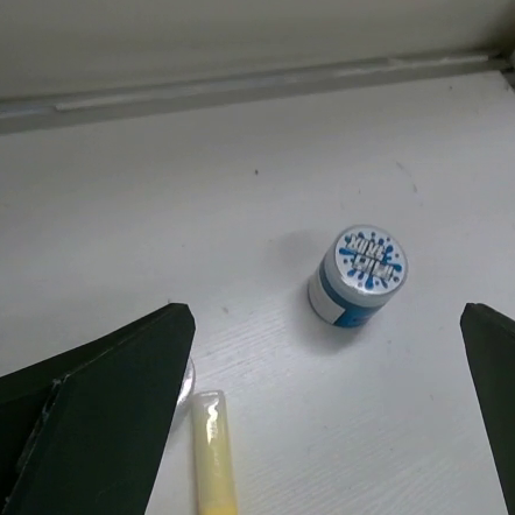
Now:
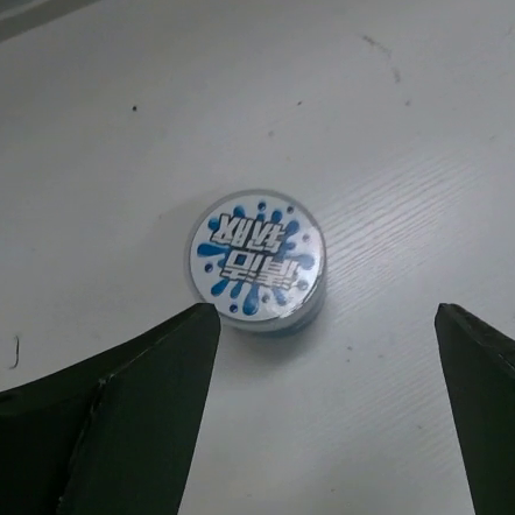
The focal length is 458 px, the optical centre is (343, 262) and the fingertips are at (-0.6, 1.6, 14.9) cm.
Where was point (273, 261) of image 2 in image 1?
[380, 264]
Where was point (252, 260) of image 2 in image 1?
[368, 261]
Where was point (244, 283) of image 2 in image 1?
[364, 273]
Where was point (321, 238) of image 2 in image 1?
[404, 257]
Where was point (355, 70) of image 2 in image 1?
[391, 180]
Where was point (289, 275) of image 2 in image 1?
[389, 273]
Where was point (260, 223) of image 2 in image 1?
[372, 243]
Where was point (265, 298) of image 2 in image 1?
[376, 283]
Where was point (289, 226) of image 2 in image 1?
[388, 248]
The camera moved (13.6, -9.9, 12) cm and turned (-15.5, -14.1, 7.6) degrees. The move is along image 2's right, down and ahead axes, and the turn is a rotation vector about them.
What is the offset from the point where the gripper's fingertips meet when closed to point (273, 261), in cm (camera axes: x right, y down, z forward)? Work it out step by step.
Match in image 1: (380, 264)
Lens distortion: small
Corrected for the turn = (380, 264) rotated by (15.5, 14.1, -7.6) degrees = (494, 120)
Shift in x = 494 - 273 = 221 px
Pixels from centre = 494 - 343 = 151 px
Depth = (focal length * move right - pixels from centre * move ahead) / shift = (458 * 13.6 - 151 * 12) / 221 = (6228.8 - 1812) / 221 = 4416.8 / 221 = 20.0 cm
Right of the camera = (x - centre x) * depth / focal length = (273 - 343) * 20.0 / 458 = -3.1 cm
Down from the camera = (y - centre y) * depth / focal length = (261 - 262) * 20.0 / 458 = 0.0 cm
Offset = (right, down, depth) - fingertips = (-3.1, 0.0, 20.0) - (-0.6, 1.6, 14.9) = (-2.5, -1.6, 5.1) cm
Between the fingers? no
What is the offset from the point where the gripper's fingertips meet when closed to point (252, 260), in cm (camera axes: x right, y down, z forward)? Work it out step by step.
Match in image 1: (368, 261)
Lens distortion: small
Corrected for the turn = (368, 261) rotated by (15.5, 14.1, -7.6) degrees = (480, 119)
Shift in x = 480 - 252 = 228 px
Pixels from centre = 480 - 343 = 137 px
Depth = (focal length * move right - pixels from centre * move ahead) / shift = (458 * 13.6 - 137 * 12) / 228 = (6228.8 - 1644) / 228 = 4584.8 / 228 = 20.1 cm
Right of the camera = (x - centre x) * depth / focal length = (252 - 343) * 20.1 / 458 = -4.0 cm
Down from the camera = (y - centre y) * depth / focal length = (260 - 262) * 20.1 / 458 = -0.1 cm
Offset = (right, down, depth) - fingertips = (-4.0, -0.1, 20.1) - (-0.6, 1.6, 14.9) = (-3.4, -1.7, 5.2) cm
Between the fingers? no
